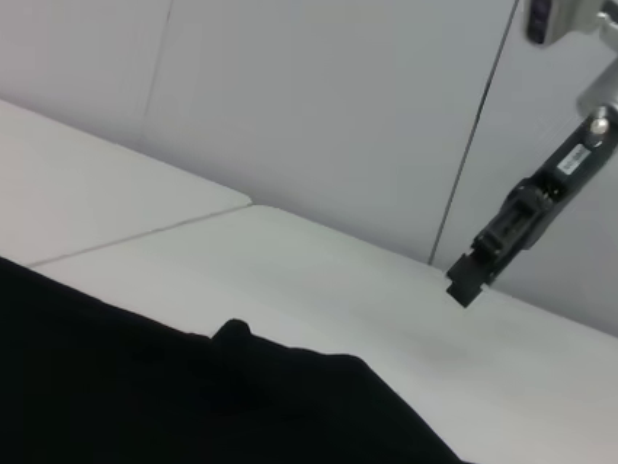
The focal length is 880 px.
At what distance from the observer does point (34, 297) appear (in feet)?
1.921

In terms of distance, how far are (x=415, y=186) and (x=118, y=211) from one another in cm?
32.2

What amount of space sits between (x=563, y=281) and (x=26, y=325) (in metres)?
0.568

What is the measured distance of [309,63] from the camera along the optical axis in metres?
0.971

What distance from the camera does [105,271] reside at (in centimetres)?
66.6

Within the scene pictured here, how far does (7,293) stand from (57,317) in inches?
1.71

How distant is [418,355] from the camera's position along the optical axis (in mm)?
681

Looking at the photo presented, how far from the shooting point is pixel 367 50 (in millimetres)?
945

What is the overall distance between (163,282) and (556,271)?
43.4 cm

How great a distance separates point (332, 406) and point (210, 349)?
0.271 feet

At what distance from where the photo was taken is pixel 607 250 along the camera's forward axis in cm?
89.4

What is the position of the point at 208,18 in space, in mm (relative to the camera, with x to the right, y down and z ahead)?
(-115, -245, 1003)

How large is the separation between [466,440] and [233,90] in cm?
56.2

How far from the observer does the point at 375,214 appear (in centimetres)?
97.2

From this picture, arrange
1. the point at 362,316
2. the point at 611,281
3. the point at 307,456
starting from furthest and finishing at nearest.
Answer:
the point at 611,281 > the point at 362,316 > the point at 307,456

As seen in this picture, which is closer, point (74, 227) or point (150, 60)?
point (74, 227)

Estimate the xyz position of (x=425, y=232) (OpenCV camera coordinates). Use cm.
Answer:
(12.5, 0.0, 95.3)

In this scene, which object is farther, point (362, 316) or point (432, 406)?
point (362, 316)

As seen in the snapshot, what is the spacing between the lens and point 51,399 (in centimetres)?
47.1

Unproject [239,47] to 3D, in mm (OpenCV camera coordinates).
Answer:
(-79, -210, 996)

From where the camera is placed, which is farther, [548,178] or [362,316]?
[362,316]

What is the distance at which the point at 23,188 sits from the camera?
802 millimetres

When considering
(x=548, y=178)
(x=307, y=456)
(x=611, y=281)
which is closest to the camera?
(x=307, y=456)
